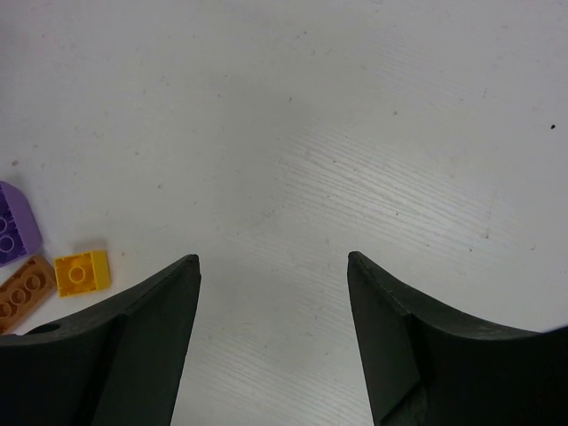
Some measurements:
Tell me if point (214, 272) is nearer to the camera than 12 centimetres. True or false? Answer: False
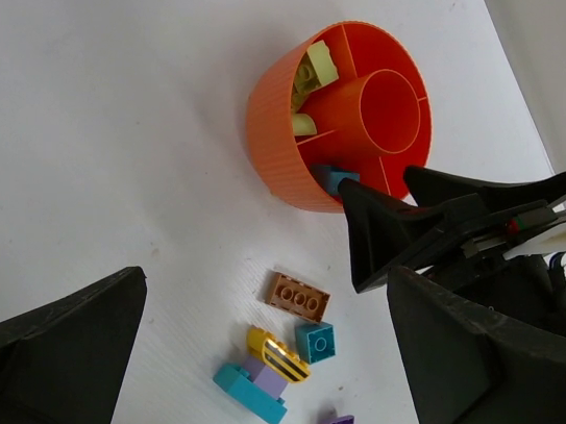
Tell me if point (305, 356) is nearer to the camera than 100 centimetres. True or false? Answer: True
